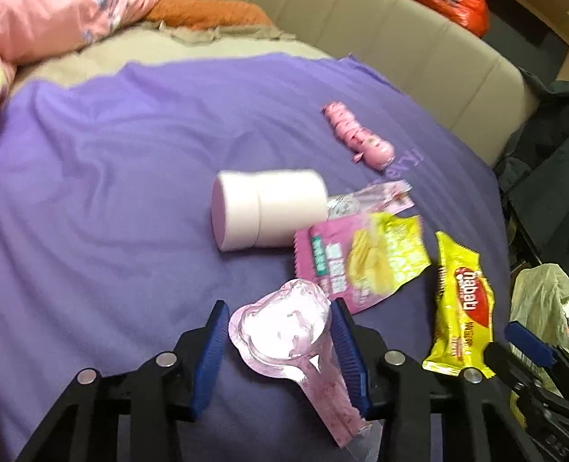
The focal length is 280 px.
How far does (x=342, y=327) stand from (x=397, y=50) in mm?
904

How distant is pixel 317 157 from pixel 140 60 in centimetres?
36.8

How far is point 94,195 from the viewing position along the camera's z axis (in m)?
0.161

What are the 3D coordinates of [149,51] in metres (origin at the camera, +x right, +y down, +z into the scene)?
(-0.258, -0.355, 0.402)

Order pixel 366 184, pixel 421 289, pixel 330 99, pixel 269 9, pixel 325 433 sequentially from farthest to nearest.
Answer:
pixel 269 9 → pixel 330 99 → pixel 366 184 → pixel 421 289 → pixel 325 433

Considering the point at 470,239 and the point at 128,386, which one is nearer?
the point at 128,386

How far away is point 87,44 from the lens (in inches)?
14.43

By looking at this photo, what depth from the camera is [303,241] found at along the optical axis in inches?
6.43

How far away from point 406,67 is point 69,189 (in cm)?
89.7

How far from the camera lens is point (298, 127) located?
0.314 m

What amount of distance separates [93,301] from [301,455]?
0.136 m

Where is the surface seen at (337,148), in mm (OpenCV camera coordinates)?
(64, -98, 312)

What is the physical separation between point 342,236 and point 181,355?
12.2 centimetres

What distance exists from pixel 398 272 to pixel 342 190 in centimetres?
10.2

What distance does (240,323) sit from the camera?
0.117 metres

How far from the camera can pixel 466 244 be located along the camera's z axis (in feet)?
0.903

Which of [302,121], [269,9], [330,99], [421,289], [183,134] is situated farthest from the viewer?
[269,9]

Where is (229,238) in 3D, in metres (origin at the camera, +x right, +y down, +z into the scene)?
(-0.032, 0.004, 0.159)

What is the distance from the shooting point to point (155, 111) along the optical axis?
0.817 feet

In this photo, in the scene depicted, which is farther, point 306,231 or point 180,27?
point 180,27

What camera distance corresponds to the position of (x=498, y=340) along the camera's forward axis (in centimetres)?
19.3

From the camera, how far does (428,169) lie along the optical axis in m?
0.373
